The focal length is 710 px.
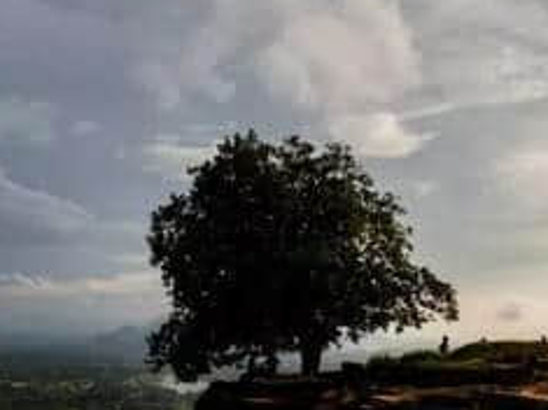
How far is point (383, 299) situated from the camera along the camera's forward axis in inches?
1166

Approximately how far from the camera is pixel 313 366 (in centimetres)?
3127

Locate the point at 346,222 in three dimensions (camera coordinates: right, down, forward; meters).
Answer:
(2.84, 0.83, 29.78)

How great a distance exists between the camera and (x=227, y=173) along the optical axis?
29.3 m

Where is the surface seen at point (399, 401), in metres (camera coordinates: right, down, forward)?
(2.95, 4.80, 17.31)

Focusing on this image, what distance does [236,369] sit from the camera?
1209 inches

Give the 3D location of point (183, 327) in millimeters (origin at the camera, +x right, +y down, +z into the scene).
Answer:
(-3867, 5188, 29193)

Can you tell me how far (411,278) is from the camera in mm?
30709

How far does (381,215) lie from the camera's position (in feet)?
103

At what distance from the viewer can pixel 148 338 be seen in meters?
28.0

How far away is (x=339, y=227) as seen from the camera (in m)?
29.6

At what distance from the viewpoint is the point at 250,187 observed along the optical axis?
29.0m
